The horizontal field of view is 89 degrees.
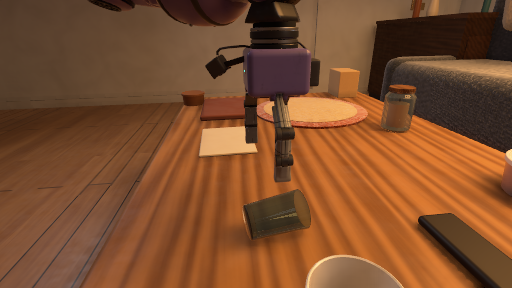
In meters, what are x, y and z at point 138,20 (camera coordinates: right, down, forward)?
(-1.310, -1.377, 2.912)

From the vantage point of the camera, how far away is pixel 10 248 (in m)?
1.033

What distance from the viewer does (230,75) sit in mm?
3252

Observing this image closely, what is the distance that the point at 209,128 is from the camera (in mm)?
922

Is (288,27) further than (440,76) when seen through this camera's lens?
No

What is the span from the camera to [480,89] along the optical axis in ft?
4.439

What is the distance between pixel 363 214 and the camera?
47.0 cm

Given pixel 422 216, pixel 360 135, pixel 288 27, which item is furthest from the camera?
pixel 360 135

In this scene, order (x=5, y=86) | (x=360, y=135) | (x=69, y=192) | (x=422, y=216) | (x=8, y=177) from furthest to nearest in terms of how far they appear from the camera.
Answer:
(x=5, y=86) → (x=8, y=177) → (x=69, y=192) → (x=360, y=135) → (x=422, y=216)

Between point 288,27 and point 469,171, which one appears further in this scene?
point 469,171

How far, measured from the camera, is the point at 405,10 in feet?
10.377

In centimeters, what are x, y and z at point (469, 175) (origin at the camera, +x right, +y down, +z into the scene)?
(48.2, 7.1, 59.0)

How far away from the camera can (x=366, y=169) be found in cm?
62.5

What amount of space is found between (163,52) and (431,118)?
276.6cm

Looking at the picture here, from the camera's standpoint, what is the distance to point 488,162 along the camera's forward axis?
25.46 inches

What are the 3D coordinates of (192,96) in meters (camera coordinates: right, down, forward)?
(-0.290, -0.217, 1.194)

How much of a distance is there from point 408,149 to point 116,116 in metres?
2.767

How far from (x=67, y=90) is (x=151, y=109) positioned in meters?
1.090

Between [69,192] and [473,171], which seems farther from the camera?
[69,192]

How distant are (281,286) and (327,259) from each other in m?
0.110

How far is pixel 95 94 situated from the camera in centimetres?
315.8

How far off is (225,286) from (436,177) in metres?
0.519

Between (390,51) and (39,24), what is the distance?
12.553 ft
